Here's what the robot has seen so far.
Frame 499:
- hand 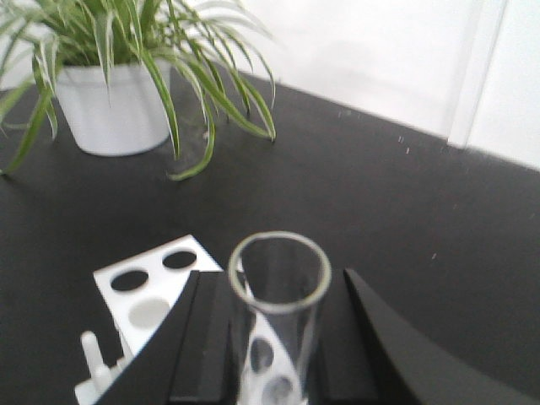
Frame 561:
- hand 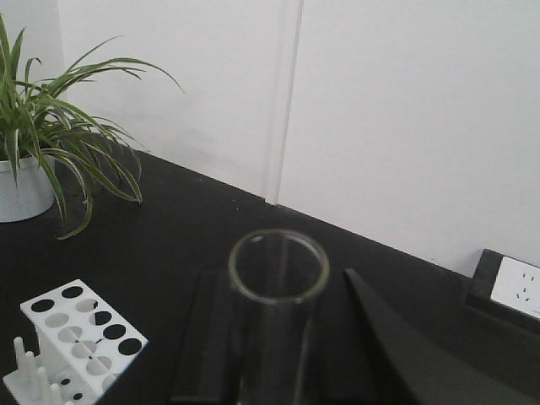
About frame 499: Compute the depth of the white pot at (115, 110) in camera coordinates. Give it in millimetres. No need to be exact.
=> 573 millimeters
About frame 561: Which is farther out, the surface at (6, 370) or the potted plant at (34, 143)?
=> the potted plant at (34, 143)
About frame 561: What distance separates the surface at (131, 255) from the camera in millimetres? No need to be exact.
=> 728 millimeters
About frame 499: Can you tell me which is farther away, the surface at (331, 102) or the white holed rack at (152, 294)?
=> the surface at (331, 102)
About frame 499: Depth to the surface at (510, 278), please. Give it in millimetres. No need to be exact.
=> 414 millimeters
